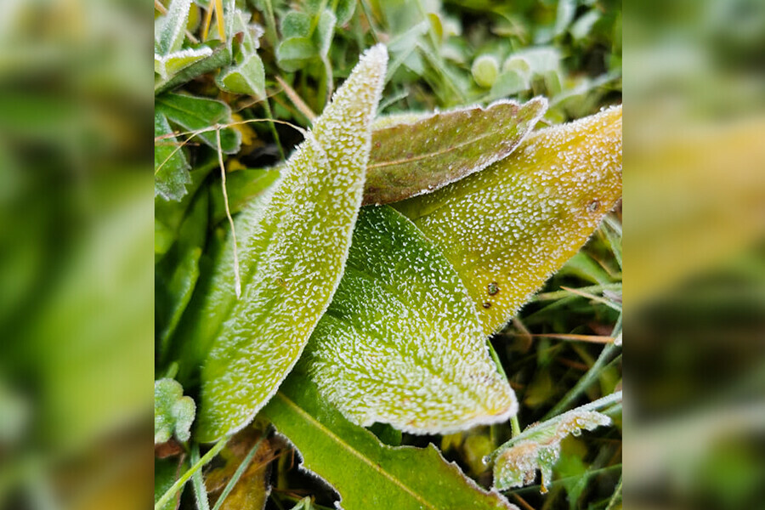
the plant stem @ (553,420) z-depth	18.1 centimetres.
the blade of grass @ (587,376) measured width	0.3 centimetres.
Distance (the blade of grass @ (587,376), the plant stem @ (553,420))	1.3 centimetres.
